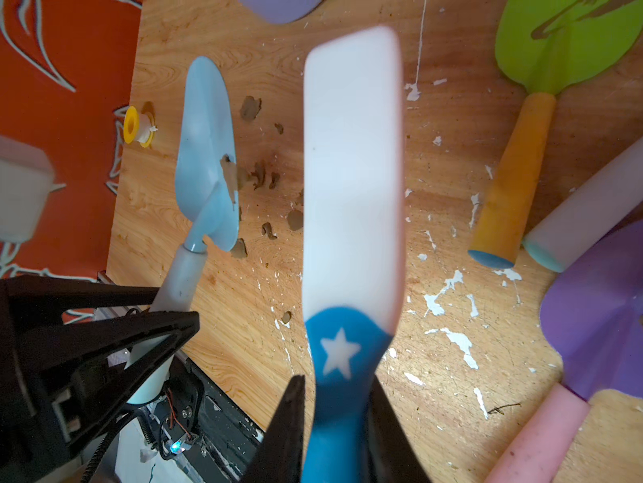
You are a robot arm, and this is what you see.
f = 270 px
Q1. Please tell me whether the orange handle seen at (x=517, y=179) or the white-backed brush seen at (x=352, y=167) is farther from the camera.
A1. orange handle

Q2. How far away from the viewer does the spot at pixel (x=278, y=367) sit? [inches] Number only.
A2. 11.7

Q3. Give me the direct distance from the white-backed brush seen at (x=352, y=167) to the orange handle seen at (x=517, y=179). [inches] Number only.
A3. 5.4

Q4. From the viewpoint of this shot, is the spot at pixel (x=592, y=371) under 3in away?
A4. No.

Q5. how much further back is the spot at pixel (x=545, y=280) compared to the spot at pixel (x=308, y=309)
[inches] Number only.
A5. 3.7

Q6. What's the camera depth reading for the spot at pixel (x=113, y=239)? [inches] Number only.
A6. 22.1

Q7. What distance is there between the spot at pixel (x=113, y=239) and the spot at pixel (x=252, y=255)? [inches] Number only.
A7. 16.2

